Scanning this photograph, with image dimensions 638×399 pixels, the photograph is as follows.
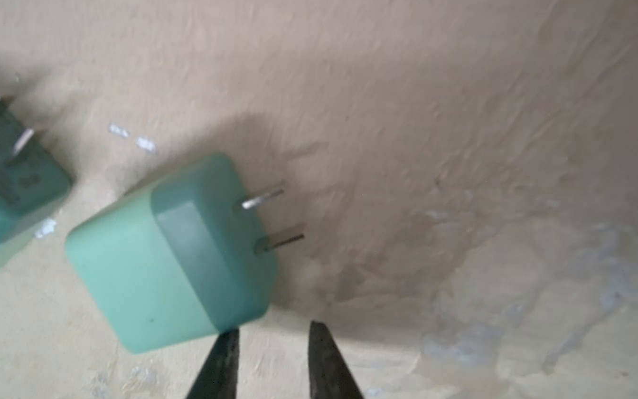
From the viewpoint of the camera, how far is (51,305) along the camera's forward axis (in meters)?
0.12

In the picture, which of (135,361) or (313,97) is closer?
(313,97)

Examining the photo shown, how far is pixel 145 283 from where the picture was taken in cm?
8.0

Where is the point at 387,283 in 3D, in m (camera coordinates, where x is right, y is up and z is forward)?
(0.021, -0.025, 0.111)

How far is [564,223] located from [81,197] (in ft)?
0.49

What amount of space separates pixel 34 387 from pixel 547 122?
21.1cm

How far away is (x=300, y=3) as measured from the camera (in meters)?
0.08

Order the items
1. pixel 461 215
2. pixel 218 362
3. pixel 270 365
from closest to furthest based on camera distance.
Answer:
pixel 218 362
pixel 461 215
pixel 270 365

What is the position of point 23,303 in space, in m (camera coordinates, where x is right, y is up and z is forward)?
(-0.117, -0.039, 0.116)

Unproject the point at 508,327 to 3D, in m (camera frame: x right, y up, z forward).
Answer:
(0.059, -0.037, 0.116)

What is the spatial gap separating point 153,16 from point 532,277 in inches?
5.24

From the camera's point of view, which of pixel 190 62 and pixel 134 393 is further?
pixel 134 393

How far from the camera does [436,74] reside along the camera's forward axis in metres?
0.09

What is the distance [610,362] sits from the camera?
12.0cm

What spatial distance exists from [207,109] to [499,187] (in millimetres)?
87

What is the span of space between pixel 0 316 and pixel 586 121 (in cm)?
21.0

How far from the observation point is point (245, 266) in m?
0.08

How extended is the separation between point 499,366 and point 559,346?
19 millimetres

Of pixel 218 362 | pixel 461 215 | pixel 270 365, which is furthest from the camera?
pixel 270 365

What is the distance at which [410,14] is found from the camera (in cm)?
8.2

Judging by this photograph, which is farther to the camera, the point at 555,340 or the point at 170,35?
the point at 555,340

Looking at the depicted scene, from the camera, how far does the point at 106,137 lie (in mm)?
93

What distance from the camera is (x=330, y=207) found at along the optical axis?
0.10 meters
